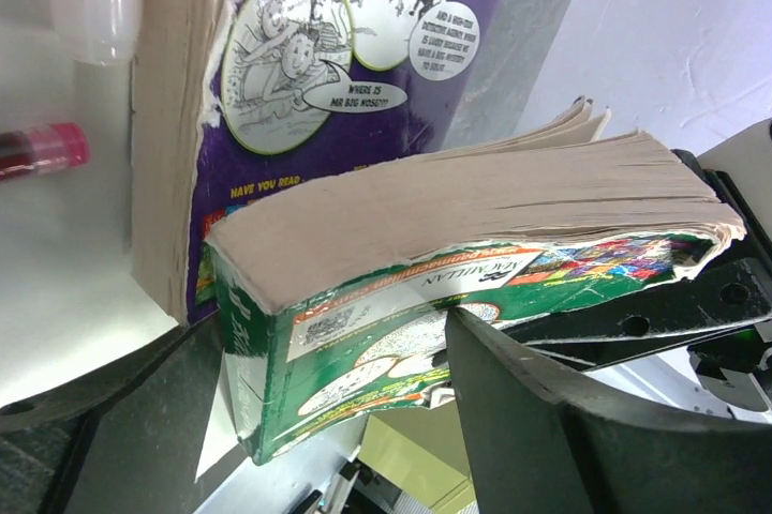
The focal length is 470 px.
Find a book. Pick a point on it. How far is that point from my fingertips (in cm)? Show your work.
Where the fingertips would meet: pixel (333, 316), depth ≈ 14.9 cm
Book: pixel (530, 225), depth ≈ 10.7 cm
Forward = object depth - fingertip depth = 10.7 - 14.9 = -4.2 cm
Right of the fingertips ≈ 4.6 cm
Down from the fingertips ≈ -2.6 cm
Distance = sqrt(forward^2 + right^2 + down^2) = sqrt((-4.2)^2 + 4.6^2 + (-2.6)^2) = 6.7 cm
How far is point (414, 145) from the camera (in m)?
0.18
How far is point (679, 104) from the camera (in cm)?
56.8
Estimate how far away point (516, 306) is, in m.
0.16
